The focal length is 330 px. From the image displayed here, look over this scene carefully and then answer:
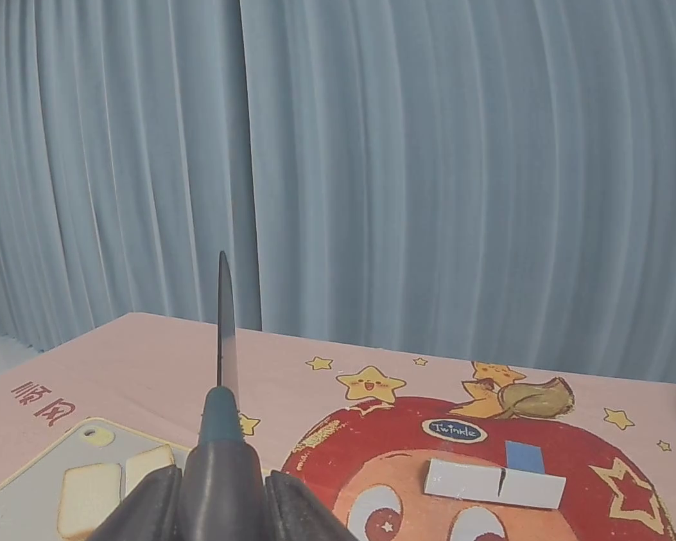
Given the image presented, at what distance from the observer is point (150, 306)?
125.2 cm

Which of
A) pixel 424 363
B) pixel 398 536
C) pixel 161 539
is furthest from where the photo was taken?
pixel 424 363

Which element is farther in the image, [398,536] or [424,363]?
[424,363]

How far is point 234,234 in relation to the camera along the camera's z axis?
3.366 feet

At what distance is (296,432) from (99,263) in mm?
1430

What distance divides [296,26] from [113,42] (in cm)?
79.5

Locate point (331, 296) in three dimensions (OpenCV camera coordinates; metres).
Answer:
(-0.017, 0.077, 1.005)

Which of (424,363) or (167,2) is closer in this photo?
(424,363)

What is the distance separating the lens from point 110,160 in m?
1.129

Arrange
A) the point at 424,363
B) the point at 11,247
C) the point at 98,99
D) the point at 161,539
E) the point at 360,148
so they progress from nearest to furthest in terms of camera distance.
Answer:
the point at 161,539
the point at 424,363
the point at 360,148
the point at 98,99
the point at 11,247

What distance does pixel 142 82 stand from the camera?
995 millimetres

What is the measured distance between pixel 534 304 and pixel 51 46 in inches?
86.61

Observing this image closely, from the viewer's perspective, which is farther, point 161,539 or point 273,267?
point 273,267

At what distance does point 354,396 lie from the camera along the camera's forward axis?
0.384 metres

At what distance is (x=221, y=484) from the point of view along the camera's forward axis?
0.063 meters

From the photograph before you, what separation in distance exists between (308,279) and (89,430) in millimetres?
804

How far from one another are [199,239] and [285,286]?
1.159 feet

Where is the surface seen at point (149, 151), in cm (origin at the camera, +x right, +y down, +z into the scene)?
(-66.2, -46.0, 106.6)

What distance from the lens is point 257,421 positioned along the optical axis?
327 millimetres

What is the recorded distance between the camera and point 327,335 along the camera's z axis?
3.397 feet

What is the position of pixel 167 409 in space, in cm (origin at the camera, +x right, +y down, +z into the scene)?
(-18.8, 16.1, 32.5)

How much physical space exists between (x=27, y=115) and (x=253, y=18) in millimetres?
1427

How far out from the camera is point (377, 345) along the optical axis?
1.029 m
